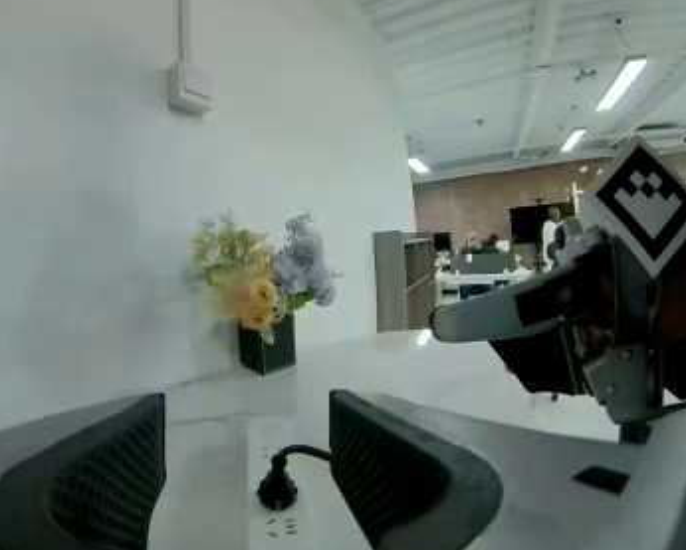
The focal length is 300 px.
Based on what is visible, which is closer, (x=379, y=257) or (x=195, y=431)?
(x=195, y=431)

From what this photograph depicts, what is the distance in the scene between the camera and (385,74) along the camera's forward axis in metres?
2.023

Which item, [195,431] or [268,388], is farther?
[268,388]

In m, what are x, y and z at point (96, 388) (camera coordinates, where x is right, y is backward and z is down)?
(-0.372, -0.351, 0.191)

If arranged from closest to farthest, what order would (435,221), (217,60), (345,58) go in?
(217,60) → (345,58) → (435,221)

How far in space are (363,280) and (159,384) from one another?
100.2 cm

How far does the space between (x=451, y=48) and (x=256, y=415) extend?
10.287 ft

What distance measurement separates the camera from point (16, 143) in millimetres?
229

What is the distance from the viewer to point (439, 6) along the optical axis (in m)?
1.809

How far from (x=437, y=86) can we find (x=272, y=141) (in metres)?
3.001

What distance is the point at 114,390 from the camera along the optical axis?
378 mm

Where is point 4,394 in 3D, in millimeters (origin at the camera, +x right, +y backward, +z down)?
(-432, -224, 179)

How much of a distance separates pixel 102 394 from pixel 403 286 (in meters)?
1.313

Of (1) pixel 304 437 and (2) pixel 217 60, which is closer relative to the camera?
(1) pixel 304 437

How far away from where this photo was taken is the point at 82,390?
0.329 meters

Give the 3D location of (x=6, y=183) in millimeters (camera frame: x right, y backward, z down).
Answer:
(-438, -225, -121)

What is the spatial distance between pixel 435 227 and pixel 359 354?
191.83 inches

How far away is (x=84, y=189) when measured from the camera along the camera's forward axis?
331 millimetres

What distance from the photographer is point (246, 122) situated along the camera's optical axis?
675 mm

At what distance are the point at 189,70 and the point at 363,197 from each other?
100.7cm

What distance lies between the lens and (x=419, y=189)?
5.257 m

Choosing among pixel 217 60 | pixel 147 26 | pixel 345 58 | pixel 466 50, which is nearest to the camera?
pixel 147 26

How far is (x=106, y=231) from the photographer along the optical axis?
14.50 inches
